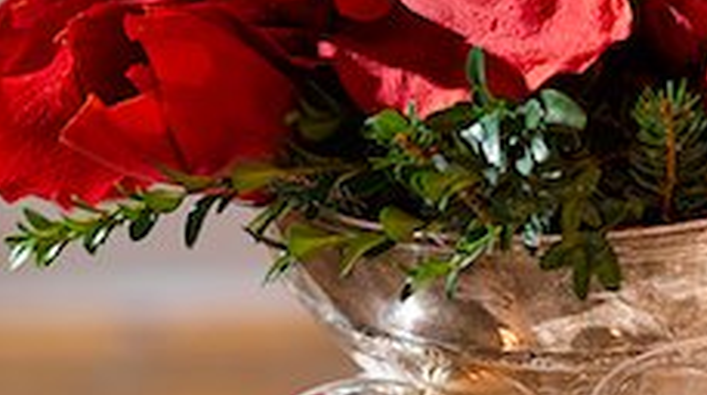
How far is the red amaryllis flower seen at (x=121, y=97) from where the picture was taken? Give it in cm. Leave out the unit.
=> 97.0
